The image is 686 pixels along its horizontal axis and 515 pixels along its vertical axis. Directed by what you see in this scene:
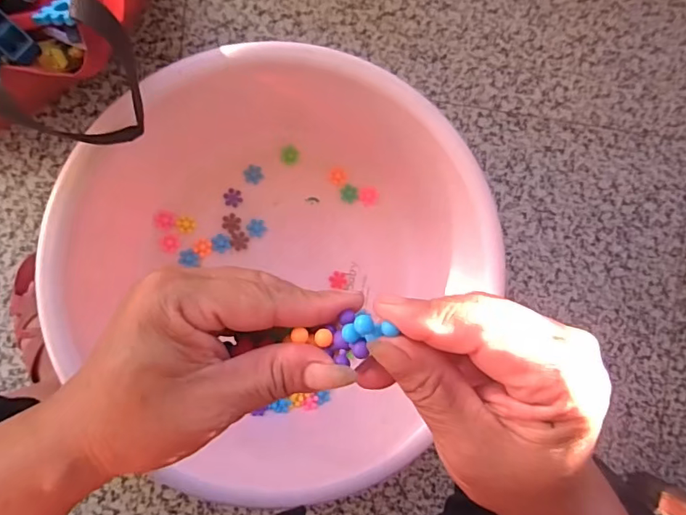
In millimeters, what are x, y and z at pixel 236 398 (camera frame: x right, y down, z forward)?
(-40, 54, 182)

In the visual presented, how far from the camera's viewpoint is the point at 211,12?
66.1 centimetres

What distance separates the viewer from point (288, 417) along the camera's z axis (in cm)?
66.4

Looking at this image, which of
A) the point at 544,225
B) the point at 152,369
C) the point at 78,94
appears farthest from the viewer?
the point at 544,225

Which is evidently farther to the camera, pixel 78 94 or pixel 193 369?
pixel 78 94

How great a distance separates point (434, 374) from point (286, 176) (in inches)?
21.06

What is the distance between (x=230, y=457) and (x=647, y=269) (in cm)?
68.6

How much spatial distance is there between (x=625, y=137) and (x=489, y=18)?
0.926 feet

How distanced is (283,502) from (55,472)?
385 millimetres

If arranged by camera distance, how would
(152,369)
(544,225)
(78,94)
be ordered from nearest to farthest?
(152,369)
(78,94)
(544,225)

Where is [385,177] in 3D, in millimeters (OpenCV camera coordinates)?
(58, -109, 665)

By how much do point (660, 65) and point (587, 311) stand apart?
40.4cm

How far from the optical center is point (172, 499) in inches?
26.42

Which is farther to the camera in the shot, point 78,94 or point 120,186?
point 78,94

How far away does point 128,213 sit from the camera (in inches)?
22.89

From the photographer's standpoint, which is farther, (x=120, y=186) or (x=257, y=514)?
(x=257, y=514)

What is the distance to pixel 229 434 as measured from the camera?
619 mm

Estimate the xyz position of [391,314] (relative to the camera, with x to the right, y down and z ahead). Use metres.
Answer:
(0.018, 0.021, 0.178)

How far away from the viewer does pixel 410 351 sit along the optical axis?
0.591 feet

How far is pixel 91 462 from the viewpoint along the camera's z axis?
0.588ft

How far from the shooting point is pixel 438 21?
0.711 metres

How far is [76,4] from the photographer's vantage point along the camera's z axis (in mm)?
381

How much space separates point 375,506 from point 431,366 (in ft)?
2.051
